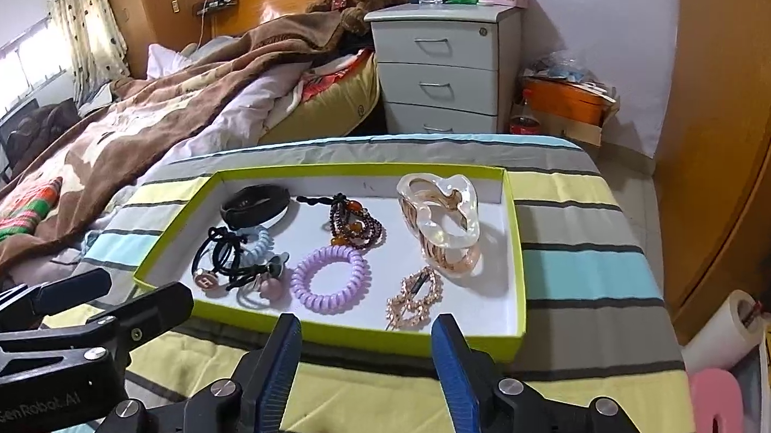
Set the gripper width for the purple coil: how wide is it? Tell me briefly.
55 millimeters
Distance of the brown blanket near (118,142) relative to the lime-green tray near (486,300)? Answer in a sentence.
They're about 934 millimeters apart.
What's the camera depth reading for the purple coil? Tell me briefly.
About 219 millimeters.
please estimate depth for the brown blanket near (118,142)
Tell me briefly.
699 millimeters or so.
